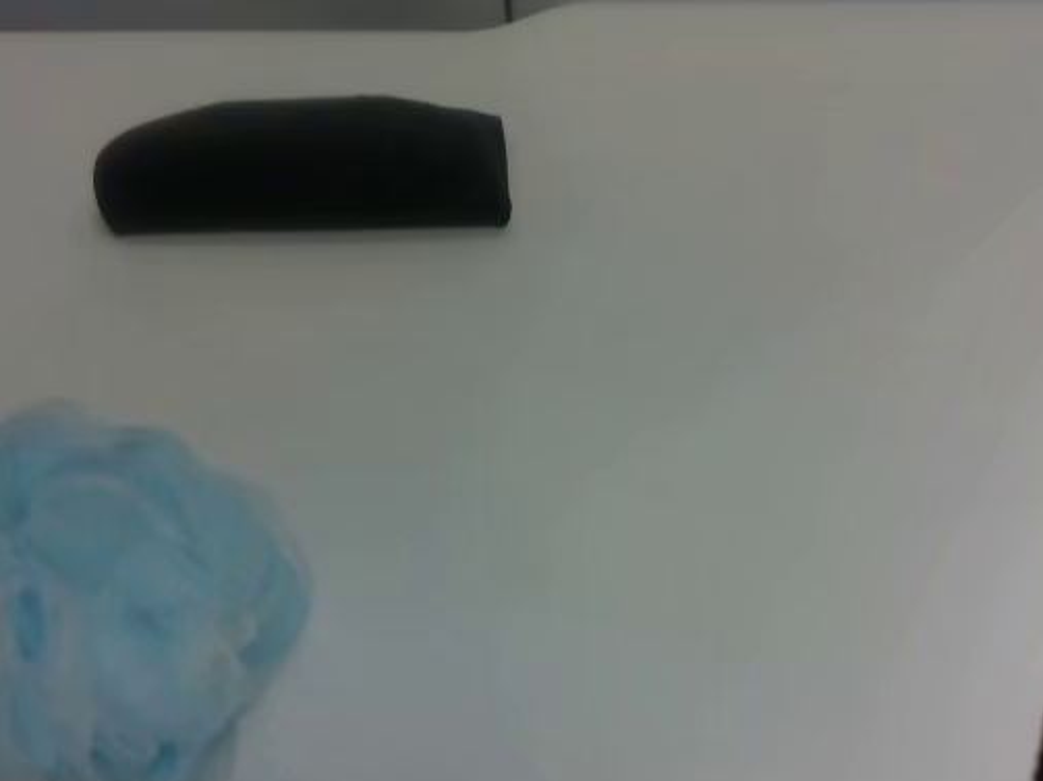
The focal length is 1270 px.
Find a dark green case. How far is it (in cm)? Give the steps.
Pixel: (303, 168)
Endpoints: (93, 169), (506, 159)
Span in pixels = sqrt((506 - 93)^2 + (169 - 159)^2) = 413 px
True span: about 16.9 cm
Distance from the camera = focal length * true span / span in pixels = 1270 * 16.9 / 413 = 52.0 cm
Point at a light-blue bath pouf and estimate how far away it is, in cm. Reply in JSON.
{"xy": [75, 624], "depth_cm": 32.1}
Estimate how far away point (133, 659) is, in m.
0.33
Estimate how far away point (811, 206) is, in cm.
53.2
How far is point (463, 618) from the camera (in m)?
0.43
